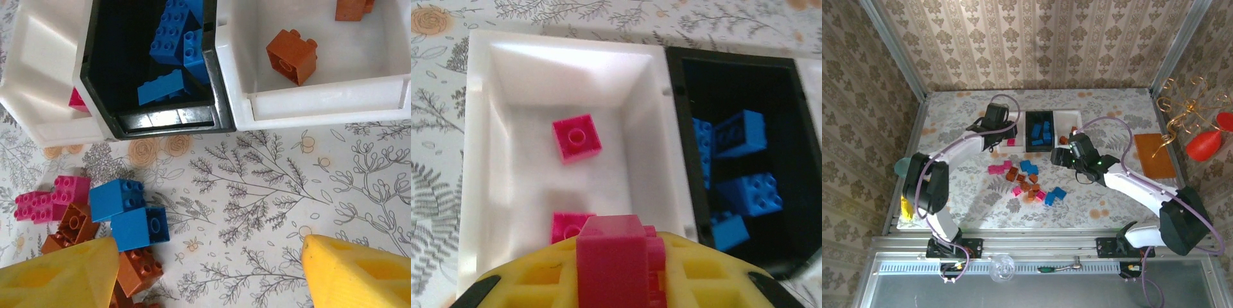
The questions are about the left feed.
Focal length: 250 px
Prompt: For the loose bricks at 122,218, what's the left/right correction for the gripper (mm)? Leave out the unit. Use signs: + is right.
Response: -75

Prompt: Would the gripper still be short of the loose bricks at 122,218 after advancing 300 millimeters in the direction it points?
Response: no

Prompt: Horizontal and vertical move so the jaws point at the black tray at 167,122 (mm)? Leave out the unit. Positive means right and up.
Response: [-34, 6]

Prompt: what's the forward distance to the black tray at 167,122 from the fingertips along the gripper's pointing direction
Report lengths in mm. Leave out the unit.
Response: 136

